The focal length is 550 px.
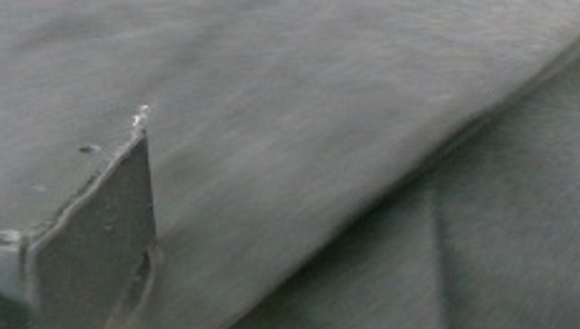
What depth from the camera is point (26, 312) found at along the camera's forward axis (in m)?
0.065

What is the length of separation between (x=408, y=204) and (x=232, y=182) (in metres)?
0.041

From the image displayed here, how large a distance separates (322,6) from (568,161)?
0.083 m

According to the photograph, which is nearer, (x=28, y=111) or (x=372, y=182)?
(x=372, y=182)

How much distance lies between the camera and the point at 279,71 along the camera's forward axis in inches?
6.04

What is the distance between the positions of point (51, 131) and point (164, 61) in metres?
0.037

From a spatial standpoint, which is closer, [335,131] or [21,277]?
[21,277]

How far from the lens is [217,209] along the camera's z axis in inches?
4.98

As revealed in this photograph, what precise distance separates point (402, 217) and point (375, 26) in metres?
0.064

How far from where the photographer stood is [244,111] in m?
0.147

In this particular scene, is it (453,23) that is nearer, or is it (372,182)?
(372,182)

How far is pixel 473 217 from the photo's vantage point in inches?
4.68

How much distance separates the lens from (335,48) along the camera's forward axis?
0.505 feet

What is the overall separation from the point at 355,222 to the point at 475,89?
44 millimetres

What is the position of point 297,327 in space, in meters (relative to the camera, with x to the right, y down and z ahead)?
(0.002, 0.032, 0.111)

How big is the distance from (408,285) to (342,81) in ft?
0.192

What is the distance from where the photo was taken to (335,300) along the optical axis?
0.367ft

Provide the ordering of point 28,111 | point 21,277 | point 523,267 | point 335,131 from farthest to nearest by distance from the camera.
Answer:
point 28,111 > point 335,131 > point 523,267 > point 21,277

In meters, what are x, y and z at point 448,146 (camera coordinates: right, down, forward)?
(0.037, -0.004, 0.124)

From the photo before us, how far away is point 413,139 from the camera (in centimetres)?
12.4

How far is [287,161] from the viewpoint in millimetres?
131

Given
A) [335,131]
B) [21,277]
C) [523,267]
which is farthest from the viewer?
[335,131]

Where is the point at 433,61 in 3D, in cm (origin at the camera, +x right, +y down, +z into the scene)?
(3.8, -2.7, 14.1)
